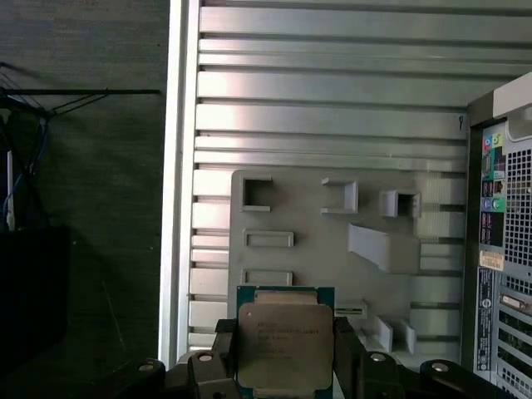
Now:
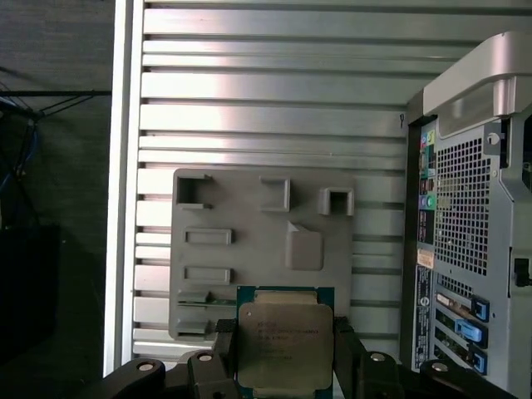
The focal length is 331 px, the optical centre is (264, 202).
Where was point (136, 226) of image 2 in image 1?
[192, 228]
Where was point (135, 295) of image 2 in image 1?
[190, 299]
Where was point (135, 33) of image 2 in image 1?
[190, 32]
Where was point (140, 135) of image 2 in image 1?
[195, 136]
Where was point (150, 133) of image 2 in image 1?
[204, 133]
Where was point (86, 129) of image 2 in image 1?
[97, 128]
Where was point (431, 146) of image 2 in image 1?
[498, 149]
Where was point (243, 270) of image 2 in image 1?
[303, 273]
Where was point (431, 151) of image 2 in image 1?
[497, 154]
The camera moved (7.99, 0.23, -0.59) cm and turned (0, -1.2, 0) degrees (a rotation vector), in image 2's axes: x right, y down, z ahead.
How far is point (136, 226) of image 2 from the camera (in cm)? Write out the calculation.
Same point in image 1: (192, 228)
Lens distortion: small
With the camera's turn undone = (192, 228) rotated by (0, 1.2, 0) degrees = (199, 228)
Parallax in x = 199 - 136 = 63 px
Pixels from centre = 199 - 264 = -65 px
Depth = (focal length * move right - pixels from centre * move ahead) / parallax = (331 * 7.99 - (-65) * (-0.59)) / 63 = (2644.69 - 38.35) / 63 = 2606.34 / 63 = 41.4 cm
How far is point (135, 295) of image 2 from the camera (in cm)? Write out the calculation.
Same point in image 1: (190, 299)
Lens distortion: small
With the camera's turn undone = (190, 299) rotated by (0, 1.2, 0) degrees = (197, 299)
Parallax in x = 197 - 135 = 62 px
Pixels from centre = 197 - 264 = -67 px
Depth = (focal length * move right - pixels from centre * move ahead) / parallax = (331 * 7.99 - (-67) * (-0.59)) / 62 = (2644.69 - 39.53) / 62 = 2605.16 / 62 = 42.0 cm
